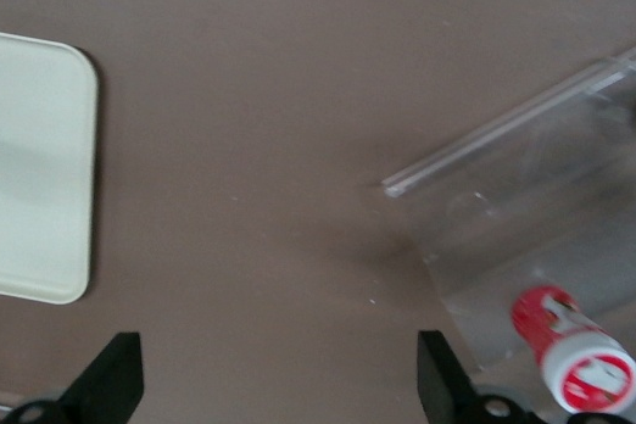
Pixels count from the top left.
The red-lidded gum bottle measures 5.2 centimetres across.
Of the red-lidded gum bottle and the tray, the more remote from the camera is the tray.
